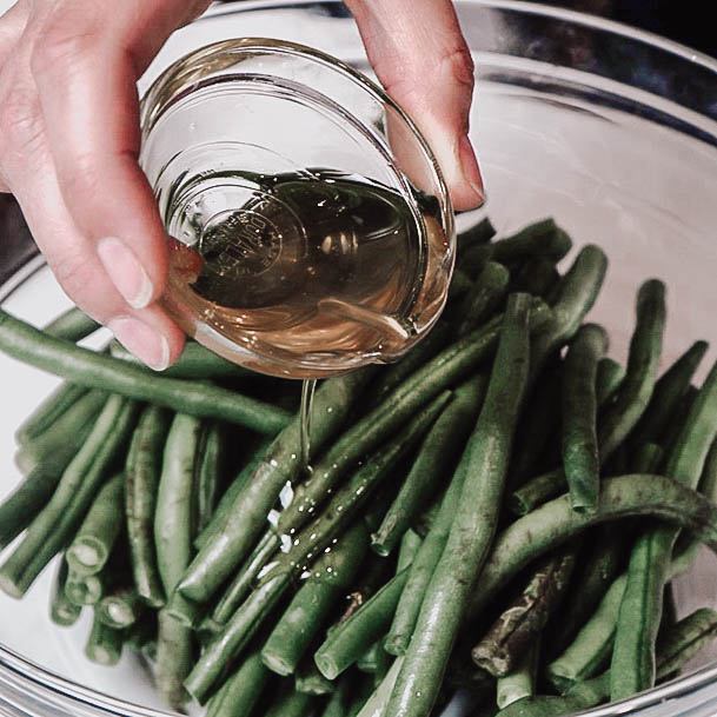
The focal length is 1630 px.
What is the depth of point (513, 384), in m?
0.333
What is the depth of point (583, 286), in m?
0.363
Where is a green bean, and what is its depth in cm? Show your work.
Position in the image: (305, 552)
Opposite edges: (187, 689), (446, 392)
Size in the image = sqrt((446 - 187)^2 + (689 - 392)^2) = 394 px
Real size: about 7.7 cm
Distance = focal length * real size / size in the image = 1630 * 7.7 / 394 = 31.9 cm
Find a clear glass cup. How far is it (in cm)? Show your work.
Position in the image: (296, 208)
Opposite edges: (197, 51), (387, 359)
Size in the image = sqrt((387 - 197)^2 + (359 - 51)^2) = 362 px
Real size: about 6.9 cm
Distance = focal length * real size / size in the image = 1630 * 6.9 / 362 = 31.1 cm
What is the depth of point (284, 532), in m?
0.326
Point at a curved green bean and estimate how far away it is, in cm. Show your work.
Position in the image: (269, 488)
Opposite edges: (188, 598), (363, 370)
Size in the image = sqrt((363 - 188)^2 + (598 - 370)^2) = 287 px
Real size: about 5.7 cm
Distance = focal length * real size / size in the image = 1630 * 5.7 / 287 = 32.4 cm
